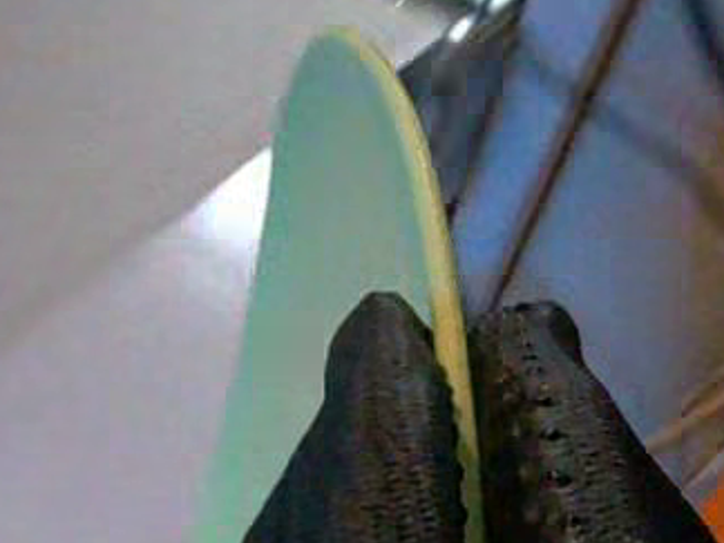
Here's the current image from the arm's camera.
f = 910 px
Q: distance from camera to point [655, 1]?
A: Roughly 0.360 meters
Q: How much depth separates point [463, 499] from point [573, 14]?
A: Roughly 0.309 meters
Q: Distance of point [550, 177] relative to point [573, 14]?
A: Roughly 0.095 meters
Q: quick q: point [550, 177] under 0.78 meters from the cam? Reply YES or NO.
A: YES
